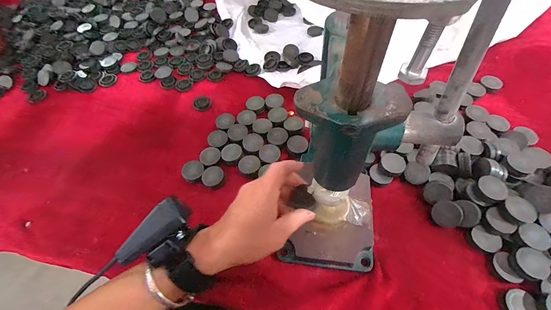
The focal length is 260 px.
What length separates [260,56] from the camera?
1.758ft

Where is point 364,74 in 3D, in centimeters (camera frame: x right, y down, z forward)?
(5.0, -4.5, 14.3)

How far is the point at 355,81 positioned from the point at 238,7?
0.57 meters

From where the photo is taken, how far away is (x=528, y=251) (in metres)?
0.29

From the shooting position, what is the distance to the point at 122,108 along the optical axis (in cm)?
58.6

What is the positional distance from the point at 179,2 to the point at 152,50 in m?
0.18

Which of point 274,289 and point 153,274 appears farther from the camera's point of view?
point 274,289

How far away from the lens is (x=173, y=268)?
0.791 ft

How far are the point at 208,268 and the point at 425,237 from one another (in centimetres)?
26.8

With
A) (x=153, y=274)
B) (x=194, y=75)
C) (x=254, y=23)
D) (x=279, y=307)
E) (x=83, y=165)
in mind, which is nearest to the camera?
(x=153, y=274)

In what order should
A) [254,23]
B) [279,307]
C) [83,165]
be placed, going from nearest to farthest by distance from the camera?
[279,307], [254,23], [83,165]

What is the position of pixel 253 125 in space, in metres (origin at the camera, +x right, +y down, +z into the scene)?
(-0.037, -0.050, 0.431)

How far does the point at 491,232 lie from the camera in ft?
1.03

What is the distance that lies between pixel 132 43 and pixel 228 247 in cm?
54.0

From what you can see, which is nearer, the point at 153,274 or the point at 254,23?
the point at 153,274

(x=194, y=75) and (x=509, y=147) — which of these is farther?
(x=194, y=75)

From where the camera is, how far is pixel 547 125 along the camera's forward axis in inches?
16.09

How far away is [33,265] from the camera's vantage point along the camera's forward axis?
1.13m

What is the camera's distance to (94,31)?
61.0cm

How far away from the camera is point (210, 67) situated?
0.52 meters

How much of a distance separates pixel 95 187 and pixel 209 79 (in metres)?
0.57

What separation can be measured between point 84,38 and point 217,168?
499 mm

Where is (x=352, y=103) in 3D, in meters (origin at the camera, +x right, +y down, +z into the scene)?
(0.047, -0.032, 0.159)
